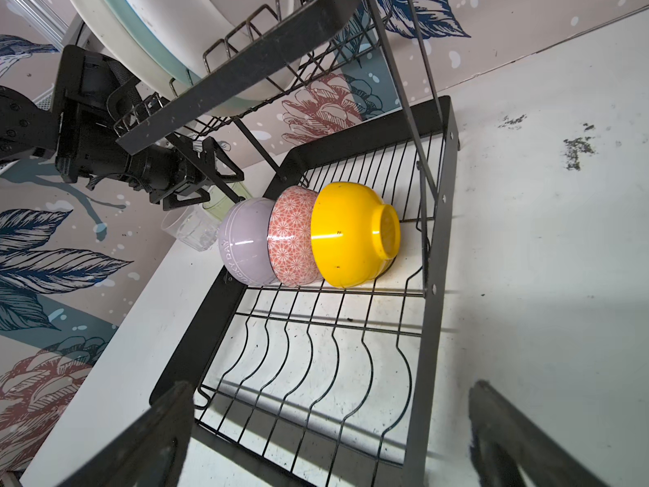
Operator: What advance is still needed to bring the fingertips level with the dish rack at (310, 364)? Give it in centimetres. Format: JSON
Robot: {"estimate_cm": 13.9}
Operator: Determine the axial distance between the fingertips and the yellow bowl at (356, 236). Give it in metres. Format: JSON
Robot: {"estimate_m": 0.166}
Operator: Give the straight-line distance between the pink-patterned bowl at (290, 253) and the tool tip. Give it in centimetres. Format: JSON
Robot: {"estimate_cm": 20.2}
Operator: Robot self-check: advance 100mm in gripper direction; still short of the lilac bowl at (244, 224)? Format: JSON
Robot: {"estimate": true}
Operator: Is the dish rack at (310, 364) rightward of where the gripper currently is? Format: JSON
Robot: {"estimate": false}
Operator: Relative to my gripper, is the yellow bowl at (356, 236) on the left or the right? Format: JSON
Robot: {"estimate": "right"}
